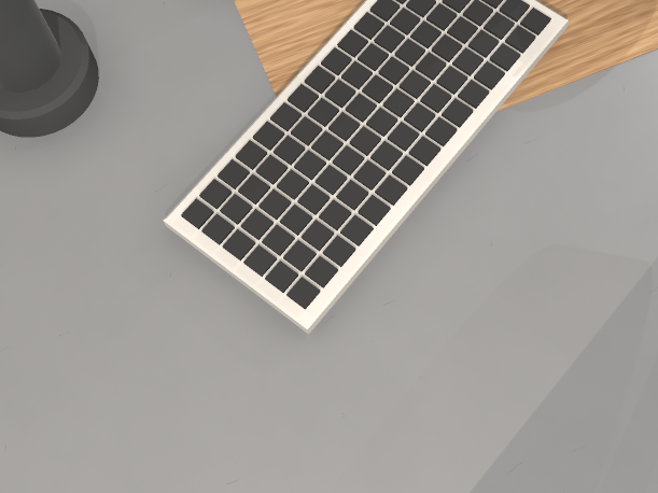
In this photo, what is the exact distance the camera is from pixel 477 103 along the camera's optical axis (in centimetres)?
80.5

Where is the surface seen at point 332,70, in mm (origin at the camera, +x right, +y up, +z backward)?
(2, 127, -825)

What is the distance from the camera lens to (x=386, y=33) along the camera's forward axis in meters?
0.83

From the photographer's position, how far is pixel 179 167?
82.3 centimetres

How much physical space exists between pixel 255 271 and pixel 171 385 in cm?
9.4

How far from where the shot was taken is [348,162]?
79.5 centimetres

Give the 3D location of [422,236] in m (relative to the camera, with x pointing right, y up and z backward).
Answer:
(0.065, 0.007, -0.789)

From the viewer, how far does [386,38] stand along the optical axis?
0.83 meters

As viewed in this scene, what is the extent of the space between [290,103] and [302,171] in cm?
5.7

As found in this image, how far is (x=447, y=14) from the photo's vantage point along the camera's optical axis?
0.83m

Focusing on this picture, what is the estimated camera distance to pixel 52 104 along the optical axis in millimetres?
811

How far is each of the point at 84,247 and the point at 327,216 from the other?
0.568ft

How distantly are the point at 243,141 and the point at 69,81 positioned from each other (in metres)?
0.13

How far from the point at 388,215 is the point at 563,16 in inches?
8.37

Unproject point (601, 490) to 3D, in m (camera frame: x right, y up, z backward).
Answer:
(0.172, -0.154, -0.715)

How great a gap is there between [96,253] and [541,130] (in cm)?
32.6

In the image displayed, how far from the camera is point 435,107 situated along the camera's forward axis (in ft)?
2.65

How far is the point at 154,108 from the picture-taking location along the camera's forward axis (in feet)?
2.77
